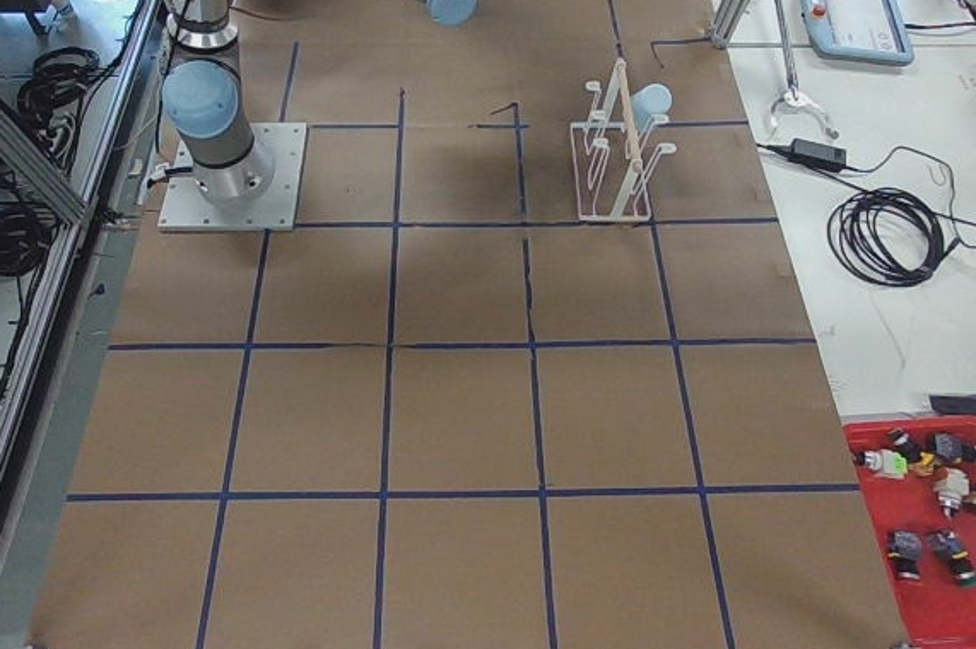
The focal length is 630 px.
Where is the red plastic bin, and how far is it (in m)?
(940, 612), 0.919 m
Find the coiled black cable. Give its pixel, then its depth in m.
(886, 238), 1.230 m
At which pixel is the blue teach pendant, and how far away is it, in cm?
(845, 17), 151.8 cm
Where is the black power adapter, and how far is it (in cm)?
(812, 151), 133.0 cm
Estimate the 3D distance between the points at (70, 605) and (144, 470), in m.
0.19
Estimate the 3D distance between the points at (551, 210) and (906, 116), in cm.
87.1
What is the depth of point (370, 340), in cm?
106.8
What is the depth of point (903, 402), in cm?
108.0
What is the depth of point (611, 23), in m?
1.45
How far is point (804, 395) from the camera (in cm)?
100.8
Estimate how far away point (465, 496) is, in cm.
94.3
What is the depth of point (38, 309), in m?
1.81
